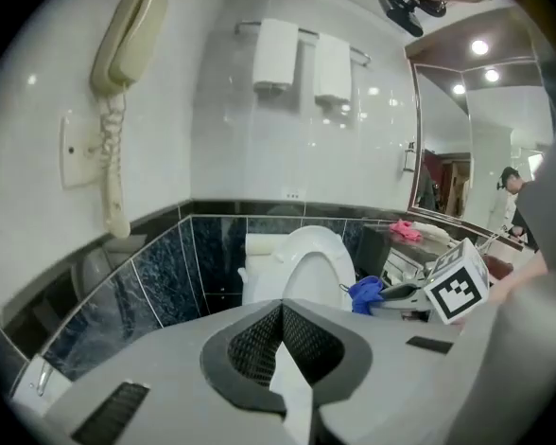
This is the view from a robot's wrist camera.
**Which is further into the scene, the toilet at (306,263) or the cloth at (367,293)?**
The farther one is the toilet.

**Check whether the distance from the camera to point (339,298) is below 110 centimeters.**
Yes.

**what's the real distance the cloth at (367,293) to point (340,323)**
Straight line: 20.7 centimeters.

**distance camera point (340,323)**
6.5 centimeters from the camera.

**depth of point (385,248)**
Looks like 54.0 centimeters.

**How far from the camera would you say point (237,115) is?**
Close to 44.3 centimeters.

